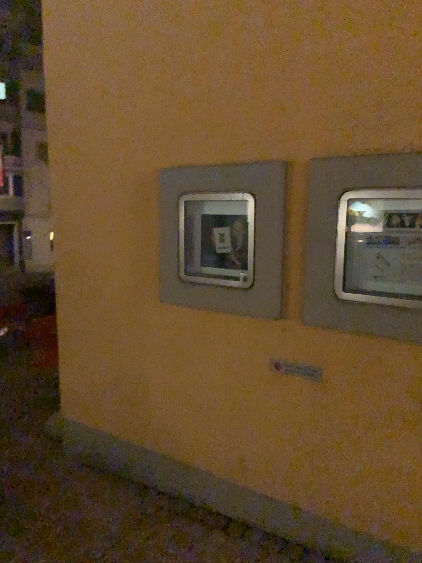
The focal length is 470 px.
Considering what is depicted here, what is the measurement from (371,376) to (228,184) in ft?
3.39

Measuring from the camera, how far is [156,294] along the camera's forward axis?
2.56 metres

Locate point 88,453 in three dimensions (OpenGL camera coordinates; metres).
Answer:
(-0.79, -1.15, -3.05)

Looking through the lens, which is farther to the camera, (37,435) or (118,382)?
(37,435)

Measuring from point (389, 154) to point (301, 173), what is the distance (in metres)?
0.37

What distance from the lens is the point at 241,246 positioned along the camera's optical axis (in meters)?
2.27

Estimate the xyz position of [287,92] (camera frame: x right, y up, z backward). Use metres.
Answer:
(0.33, 0.78, -2.01)

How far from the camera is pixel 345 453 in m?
2.04

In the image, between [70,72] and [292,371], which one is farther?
[70,72]

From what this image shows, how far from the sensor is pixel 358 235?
1.93 meters

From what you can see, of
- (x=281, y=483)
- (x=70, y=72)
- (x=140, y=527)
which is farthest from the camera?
(x=70, y=72)

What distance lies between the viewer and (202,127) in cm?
228

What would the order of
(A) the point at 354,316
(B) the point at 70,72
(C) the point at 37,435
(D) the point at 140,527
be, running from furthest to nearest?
(C) the point at 37,435 → (B) the point at 70,72 → (D) the point at 140,527 → (A) the point at 354,316

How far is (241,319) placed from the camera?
7.41 ft

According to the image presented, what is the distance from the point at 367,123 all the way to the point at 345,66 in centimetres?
25

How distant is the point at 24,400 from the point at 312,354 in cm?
345

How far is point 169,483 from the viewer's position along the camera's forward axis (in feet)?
8.76

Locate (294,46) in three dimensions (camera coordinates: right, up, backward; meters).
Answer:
(0.35, 0.96, -1.97)

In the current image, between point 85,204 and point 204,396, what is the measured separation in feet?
4.32

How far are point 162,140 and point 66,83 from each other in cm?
84

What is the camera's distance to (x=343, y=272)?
199 centimetres

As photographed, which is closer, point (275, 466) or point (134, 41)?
point (275, 466)

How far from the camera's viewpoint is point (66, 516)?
2.52 meters
